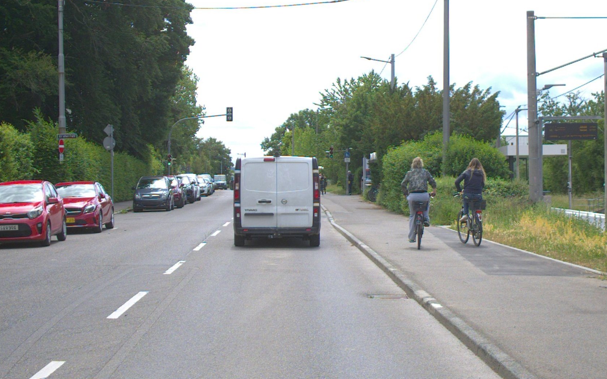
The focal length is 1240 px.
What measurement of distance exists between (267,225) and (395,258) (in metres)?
3.92

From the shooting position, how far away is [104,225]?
34.1 metres

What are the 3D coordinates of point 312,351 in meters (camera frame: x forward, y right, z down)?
(11.22, 0.08, 1.46)

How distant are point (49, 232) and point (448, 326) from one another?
53.0ft

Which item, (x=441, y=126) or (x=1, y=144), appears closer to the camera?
(x=1, y=144)

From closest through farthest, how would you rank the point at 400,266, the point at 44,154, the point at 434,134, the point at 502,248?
the point at 400,266 → the point at 502,248 → the point at 44,154 → the point at 434,134

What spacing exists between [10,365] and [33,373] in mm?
567

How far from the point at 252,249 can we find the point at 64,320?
1274cm

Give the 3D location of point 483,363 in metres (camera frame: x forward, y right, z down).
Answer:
(10.53, 1.52, 1.46)

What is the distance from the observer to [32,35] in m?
71.2

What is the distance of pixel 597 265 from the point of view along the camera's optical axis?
20.0 m

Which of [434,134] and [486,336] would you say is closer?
[486,336]

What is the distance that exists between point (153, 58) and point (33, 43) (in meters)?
7.13

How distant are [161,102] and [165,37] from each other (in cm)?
1002

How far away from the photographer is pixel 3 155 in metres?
38.0

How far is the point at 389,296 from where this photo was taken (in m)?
16.4

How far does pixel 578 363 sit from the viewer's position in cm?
997

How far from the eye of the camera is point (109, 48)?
7291cm

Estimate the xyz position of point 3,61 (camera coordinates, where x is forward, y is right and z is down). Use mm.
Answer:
(58998, -14248, -6040)

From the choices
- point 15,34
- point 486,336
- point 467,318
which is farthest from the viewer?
point 15,34

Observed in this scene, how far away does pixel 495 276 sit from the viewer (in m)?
18.6

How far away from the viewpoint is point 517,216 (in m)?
33.5

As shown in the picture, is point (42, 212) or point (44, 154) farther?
point (44, 154)
